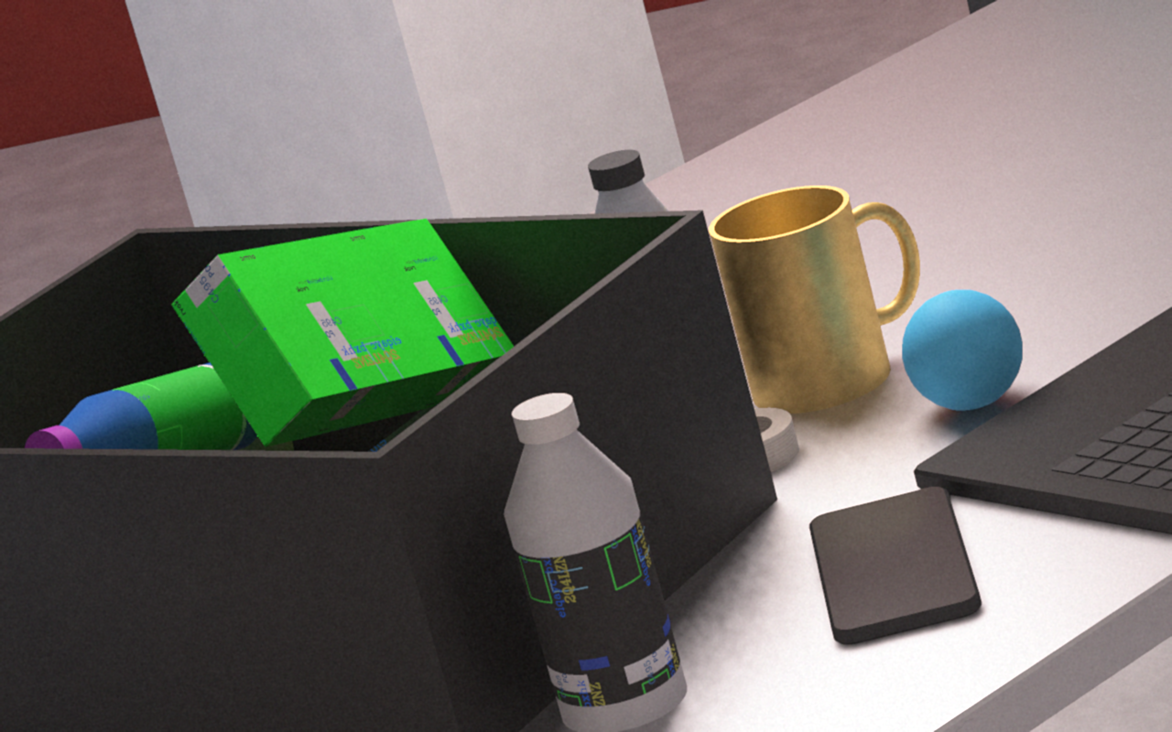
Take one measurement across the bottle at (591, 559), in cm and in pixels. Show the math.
Actual size: about 6.3 cm
Endpoints: (523, 579), (648, 544)
Size in the image = sqrt((648 - 523)^2 + (579 - 544)^2) = 130 px
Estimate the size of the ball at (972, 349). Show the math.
Actual size: about 6.5 cm
Endpoints: (902, 349), (1022, 349)
Size in the image = 1022 - 902 = 120 px
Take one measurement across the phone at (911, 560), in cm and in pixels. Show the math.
Actual size: about 7.5 cm
Endpoints: (821, 583), (965, 547)
Size in the image = sqrt((965 - 821)^2 + (583 - 547)^2) = 148 px
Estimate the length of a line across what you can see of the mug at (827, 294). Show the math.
Actual size: about 13.0 cm
Endpoints: (799, 187), (854, 398)
Size in the image = sqrt((854 - 799)^2 + (398 - 187)^2) = 218 px
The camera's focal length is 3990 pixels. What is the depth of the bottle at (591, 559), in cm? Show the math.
Depth = focal length * actual size / size in the image = 3990 * 6.3 / 130 = 193.4 cm
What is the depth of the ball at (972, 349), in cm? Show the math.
Depth = focal length * actual size / size in the image = 3990 * 6.5 / 120 = 216.1 cm
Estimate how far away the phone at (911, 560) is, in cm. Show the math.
Depth = focal length * actual size / size in the image = 3990 * 7.5 / 148 = 202.2 cm
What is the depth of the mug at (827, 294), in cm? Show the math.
Depth = focal length * actual size / size in the image = 3990 * 13.0 / 218 = 237.9 cm
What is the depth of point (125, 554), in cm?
200.3
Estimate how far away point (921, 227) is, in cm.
250.7
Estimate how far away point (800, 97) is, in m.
5.174
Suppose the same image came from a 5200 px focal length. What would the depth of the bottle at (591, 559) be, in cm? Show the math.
Depth = focal length * actual size / size in the image = 5200 * 6.3 / 130 = 252.0 cm
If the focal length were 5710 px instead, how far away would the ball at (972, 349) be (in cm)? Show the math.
Depth = focal length * actual size / size in the image = 5710 * 6.5 / 120 = 309.3 cm
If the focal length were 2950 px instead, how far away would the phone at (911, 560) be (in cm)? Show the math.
Depth = focal length * actual size / size in the image = 2950 * 7.5 / 148 = 149.5 cm
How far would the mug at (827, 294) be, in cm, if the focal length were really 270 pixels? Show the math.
Depth = focal length * actual size / size in the image = 270 * 13.0 / 218 = 16.1 cm
